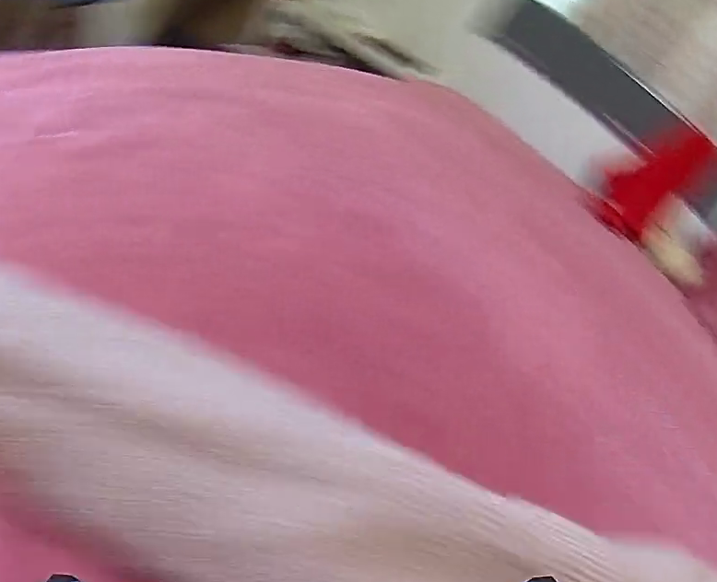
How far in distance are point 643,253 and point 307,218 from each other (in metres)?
1.394

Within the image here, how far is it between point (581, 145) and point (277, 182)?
1.464 metres

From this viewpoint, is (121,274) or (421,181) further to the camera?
(421,181)

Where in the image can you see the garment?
(152,425)

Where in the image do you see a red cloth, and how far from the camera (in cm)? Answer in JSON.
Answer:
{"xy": [658, 176], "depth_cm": 149.3}

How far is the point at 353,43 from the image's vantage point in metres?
1.564

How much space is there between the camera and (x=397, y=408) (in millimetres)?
273

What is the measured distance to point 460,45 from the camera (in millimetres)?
1655

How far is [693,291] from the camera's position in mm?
1424

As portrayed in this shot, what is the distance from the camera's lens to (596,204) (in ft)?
5.059

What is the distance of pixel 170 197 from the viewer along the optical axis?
0.313 metres

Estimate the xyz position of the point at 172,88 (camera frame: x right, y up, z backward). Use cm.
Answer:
(-15.3, 18.3, -45.7)

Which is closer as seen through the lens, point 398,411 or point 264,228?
point 398,411

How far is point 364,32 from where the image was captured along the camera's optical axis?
1.725m

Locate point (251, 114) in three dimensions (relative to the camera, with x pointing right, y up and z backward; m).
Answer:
(-0.091, 0.162, -0.491)

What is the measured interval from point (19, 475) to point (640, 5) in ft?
6.212

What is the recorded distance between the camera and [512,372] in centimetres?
37.4

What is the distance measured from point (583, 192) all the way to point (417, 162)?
112.7 centimetres
